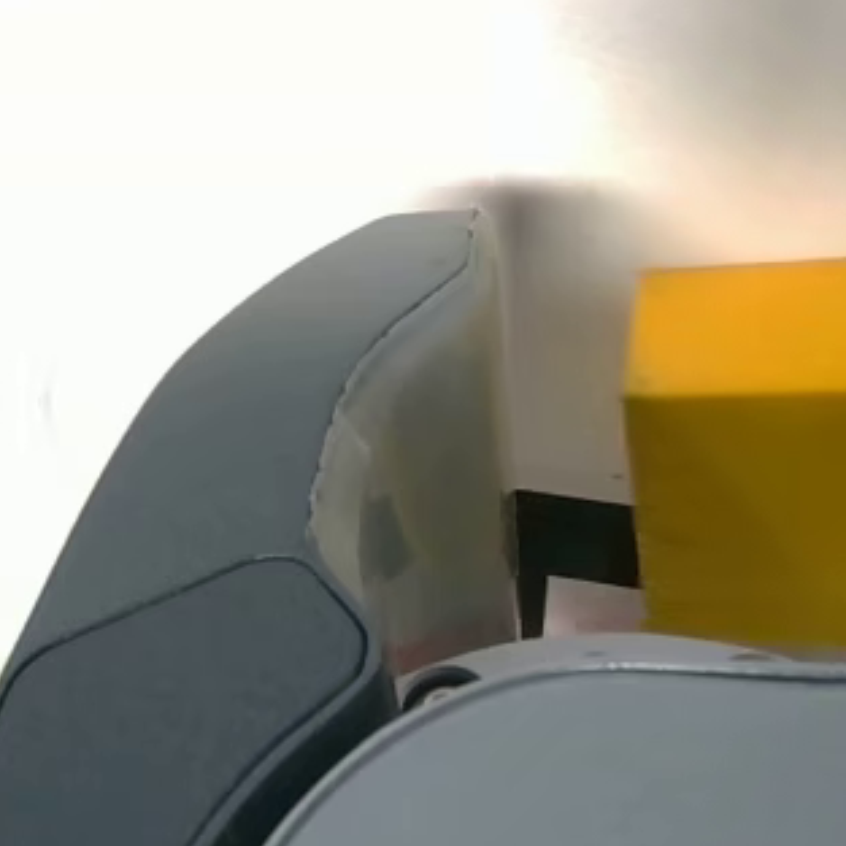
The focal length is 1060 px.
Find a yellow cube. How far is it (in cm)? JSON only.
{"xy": [798, 390], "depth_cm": 12.5}
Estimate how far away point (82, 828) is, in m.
0.062
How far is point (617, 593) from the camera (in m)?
0.194
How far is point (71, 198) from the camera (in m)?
0.179
